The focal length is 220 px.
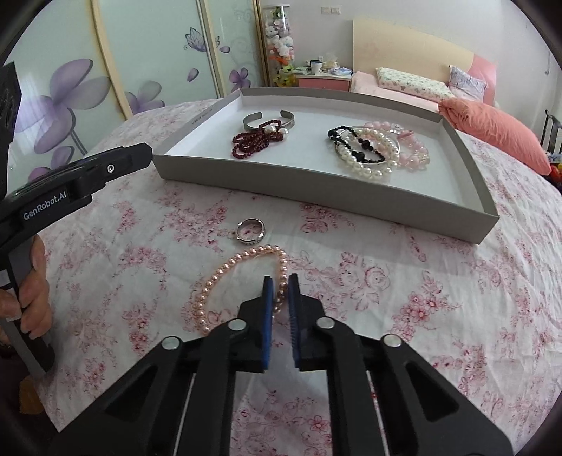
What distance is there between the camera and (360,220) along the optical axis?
6.05 inches

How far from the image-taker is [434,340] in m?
0.093

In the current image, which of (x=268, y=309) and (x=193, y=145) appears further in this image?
(x=193, y=145)

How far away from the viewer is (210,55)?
42.65 inches

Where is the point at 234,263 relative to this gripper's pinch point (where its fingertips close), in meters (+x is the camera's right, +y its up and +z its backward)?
(-0.032, 0.012, -0.013)

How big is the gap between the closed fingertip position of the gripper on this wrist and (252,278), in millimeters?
20

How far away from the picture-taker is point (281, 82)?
1.720 m

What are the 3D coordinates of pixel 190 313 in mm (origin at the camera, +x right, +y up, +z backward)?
(-57, -55, -122)

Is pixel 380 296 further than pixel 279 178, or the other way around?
pixel 279 178

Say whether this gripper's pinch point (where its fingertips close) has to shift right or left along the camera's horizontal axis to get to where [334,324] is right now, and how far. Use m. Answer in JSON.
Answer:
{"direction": "right", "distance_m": 0.020}

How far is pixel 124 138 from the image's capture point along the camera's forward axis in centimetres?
35.0

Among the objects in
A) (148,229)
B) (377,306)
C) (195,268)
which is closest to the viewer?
(377,306)

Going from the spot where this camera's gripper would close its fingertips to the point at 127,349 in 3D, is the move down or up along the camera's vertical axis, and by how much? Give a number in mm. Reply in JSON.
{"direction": "down", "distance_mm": 48}

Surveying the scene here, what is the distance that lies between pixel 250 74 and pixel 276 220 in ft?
6.638

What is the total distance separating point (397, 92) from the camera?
117.5cm

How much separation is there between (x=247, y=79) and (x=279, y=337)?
6.686ft

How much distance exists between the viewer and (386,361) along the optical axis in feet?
0.183

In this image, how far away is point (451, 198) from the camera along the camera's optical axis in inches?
6.22

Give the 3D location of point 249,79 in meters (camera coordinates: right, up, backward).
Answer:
(-0.280, 1.342, -1.614)

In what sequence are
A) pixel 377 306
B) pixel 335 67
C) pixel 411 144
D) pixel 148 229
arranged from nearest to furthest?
1. pixel 377 306
2. pixel 148 229
3. pixel 411 144
4. pixel 335 67

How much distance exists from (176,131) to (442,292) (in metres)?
0.299

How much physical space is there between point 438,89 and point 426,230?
5.870 feet

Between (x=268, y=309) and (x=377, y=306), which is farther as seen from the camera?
(x=377, y=306)

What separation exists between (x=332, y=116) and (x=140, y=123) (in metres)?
0.433

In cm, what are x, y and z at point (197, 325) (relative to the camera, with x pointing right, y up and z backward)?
(-5.1, -6.0, -11.7)

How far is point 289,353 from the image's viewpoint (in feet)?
0.339

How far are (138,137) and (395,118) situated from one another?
449 mm
